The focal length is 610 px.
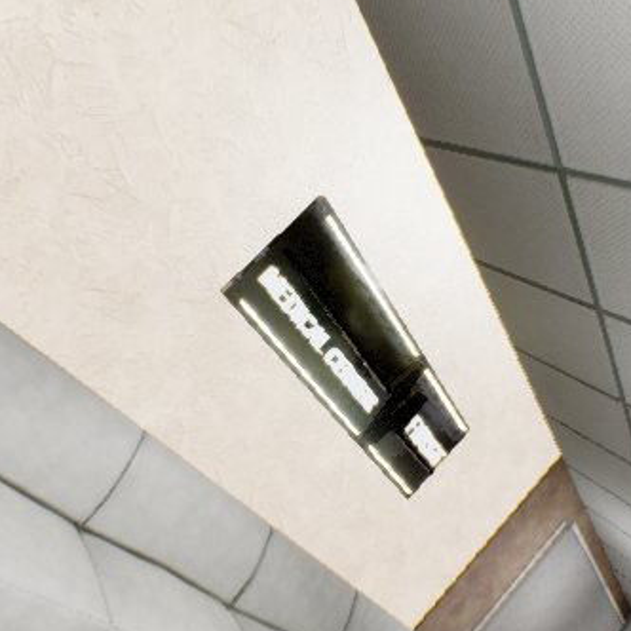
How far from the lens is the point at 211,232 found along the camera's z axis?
120 inches

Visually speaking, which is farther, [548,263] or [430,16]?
[548,263]

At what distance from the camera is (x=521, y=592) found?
625cm

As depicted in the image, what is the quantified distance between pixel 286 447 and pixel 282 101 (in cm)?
205

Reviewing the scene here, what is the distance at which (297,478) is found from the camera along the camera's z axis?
3980mm

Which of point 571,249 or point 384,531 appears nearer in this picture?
point 571,249

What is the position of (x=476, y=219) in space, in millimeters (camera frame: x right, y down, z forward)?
(984, -576, 3663)

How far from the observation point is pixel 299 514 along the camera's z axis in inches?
162

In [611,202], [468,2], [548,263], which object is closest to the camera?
[468,2]

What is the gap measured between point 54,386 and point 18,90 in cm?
120

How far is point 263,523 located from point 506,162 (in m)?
2.53

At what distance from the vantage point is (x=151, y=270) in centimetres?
294

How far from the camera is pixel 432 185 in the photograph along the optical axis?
3.71 meters

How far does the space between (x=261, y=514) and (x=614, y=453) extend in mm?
2924

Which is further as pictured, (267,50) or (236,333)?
(236,333)

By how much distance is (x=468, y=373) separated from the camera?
4586 mm

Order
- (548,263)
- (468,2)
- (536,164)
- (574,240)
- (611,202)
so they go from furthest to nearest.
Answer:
1. (548,263)
2. (574,240)
3. (536,164)
4. (611,202)
5. (468,2)

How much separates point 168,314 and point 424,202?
66.7 inches

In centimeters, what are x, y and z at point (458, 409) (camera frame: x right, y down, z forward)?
(113, 75, 468)

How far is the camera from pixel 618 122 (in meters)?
2.27

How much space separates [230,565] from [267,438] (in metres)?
0.76

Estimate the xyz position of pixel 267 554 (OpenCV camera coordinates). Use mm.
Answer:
(-292, 1489, 3754)

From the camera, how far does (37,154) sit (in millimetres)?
2521
